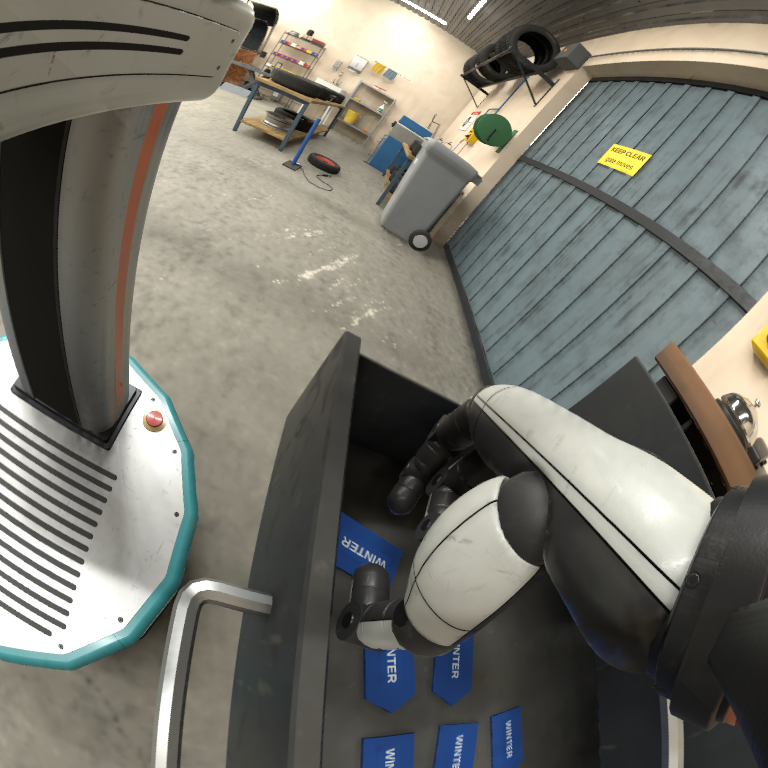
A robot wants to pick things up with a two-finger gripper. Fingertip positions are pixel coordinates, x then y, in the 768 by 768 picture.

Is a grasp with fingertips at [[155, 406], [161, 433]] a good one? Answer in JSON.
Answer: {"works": true}

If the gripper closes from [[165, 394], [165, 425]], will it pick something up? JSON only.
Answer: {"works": false, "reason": "slips"}

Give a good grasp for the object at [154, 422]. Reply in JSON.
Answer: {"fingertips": [[154, 404], [154, 436]]}

